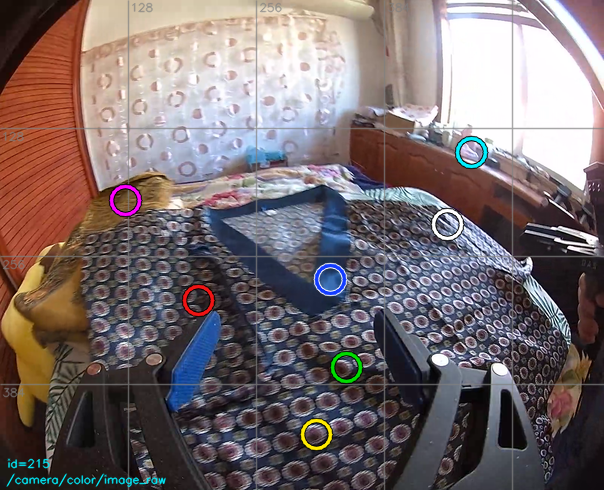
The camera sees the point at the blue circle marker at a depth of 24.3 centimeters.
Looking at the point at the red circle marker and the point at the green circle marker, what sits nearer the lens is the point at the green circle marker.
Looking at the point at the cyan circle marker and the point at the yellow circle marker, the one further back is the point at the cyan circle marker.
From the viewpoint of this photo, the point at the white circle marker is 34.7 centimeters away.
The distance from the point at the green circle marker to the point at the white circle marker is 32.4 centimeters.
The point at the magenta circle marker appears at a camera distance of 28.6 centimeters.
